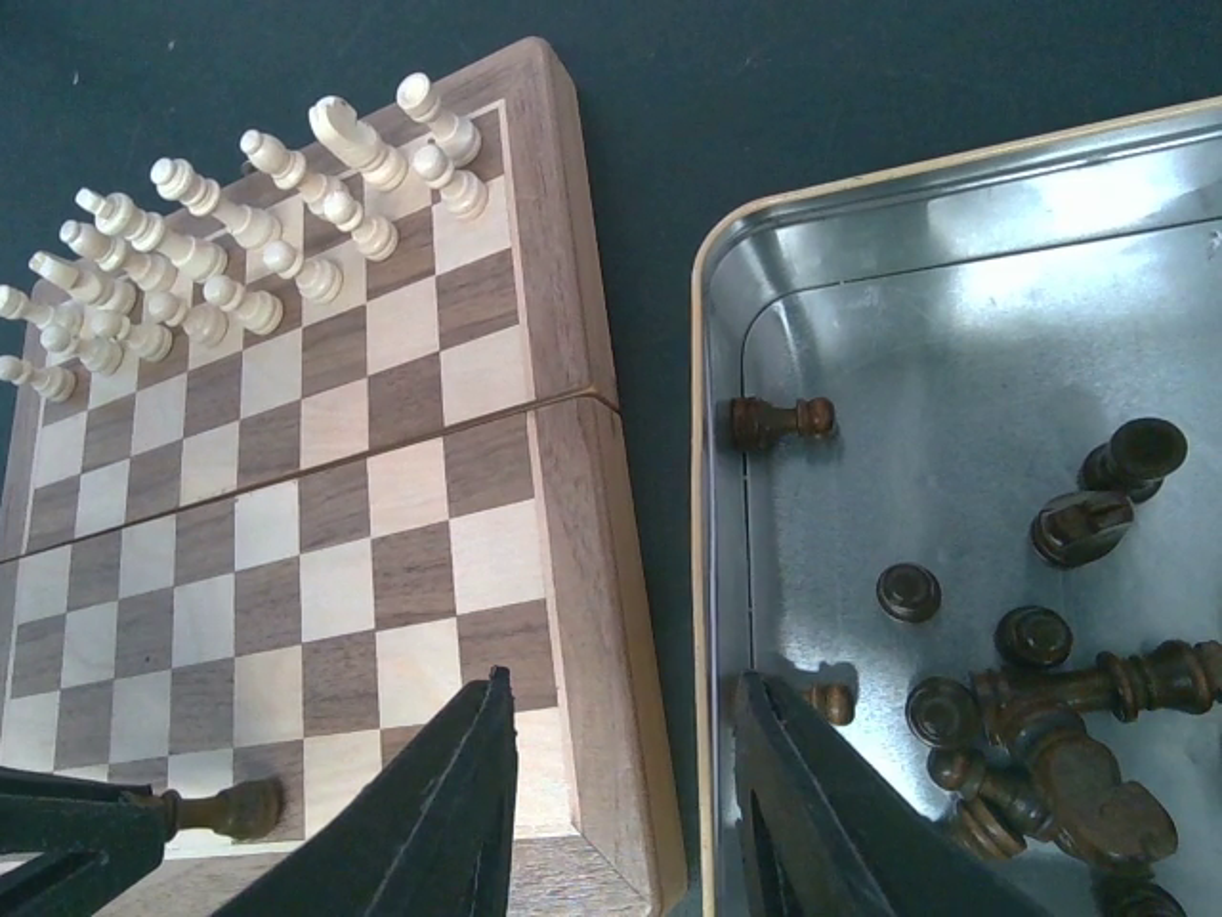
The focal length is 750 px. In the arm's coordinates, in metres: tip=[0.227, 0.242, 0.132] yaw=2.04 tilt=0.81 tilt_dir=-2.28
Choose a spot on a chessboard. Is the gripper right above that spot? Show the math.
Chessboard: at (291, 533)
Spot straight below the gripper: (776, 701)
Error right in the image ≈ -0.164 m
Error up in the image ≈ 0.053 m
Image right, in the arm's axes = (cos(yaw), sin(yaw)) = (cos(2.04), sin(2.04)) = (-0.452, 0.892)
Image up, in the arm's axes = (-sin(yaw), cos(yaw)) = (-0.892, -0.452)
Move = error right × image right + error up × image up = -0.164 × (-0.452, 0.892) + 0.053 × (-0.892, -0.452) = (0.027, -0.170) m
New position = tip + move = (0.227, 0.242) + (0.027, -0.170) = (0.254, 0.072) m
Distance to move = √(0.027² + (-0.170)²) = 0.172 m
Lined up (within 0.02 m)? 0.172 ≥ 0.02, so no
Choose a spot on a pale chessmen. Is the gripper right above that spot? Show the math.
Pale chessmen: at (455, 134)
Spot straight below the gripper: (776, 701)
Error right in the image ≈ -0.096 m
Error up in the image ≈ 0.188 m
Image right, in the arm's axes = (cos(yaw), sin(yaw)) = (cos(2.04), sin(2.04)) = (-0.452, 0.892)
Image up, in the arm's axes = (-sin(yaw), cos(yaw)) = (-0.892, -0.452)
Move = error right × image right + error up × image up = -0.096 × (-0.452, 0.892) + 0.188 × (-0.892, -0.452) = (-0.124, -0.171) m
New position = tip + move = (0.227, 0.242) + (-0.124, -0.171) = (0.103, 0.071) m
Distance to move = √((-0.124)² + (-0.171)²) = 0.211 m
Lined up (within 0.02 m)? 0.211 ≥ 0.02, so no
